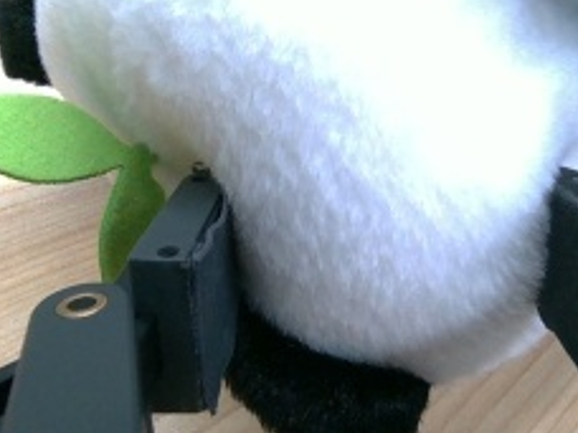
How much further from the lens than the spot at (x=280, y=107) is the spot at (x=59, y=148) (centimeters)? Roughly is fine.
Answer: approx. 4 cm
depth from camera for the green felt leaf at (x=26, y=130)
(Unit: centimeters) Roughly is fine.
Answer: approx. 12 cm
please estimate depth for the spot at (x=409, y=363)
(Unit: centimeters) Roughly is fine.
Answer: approx. 9 cm
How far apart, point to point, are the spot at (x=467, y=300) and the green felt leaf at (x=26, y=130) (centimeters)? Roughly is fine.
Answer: approx. 9 cm
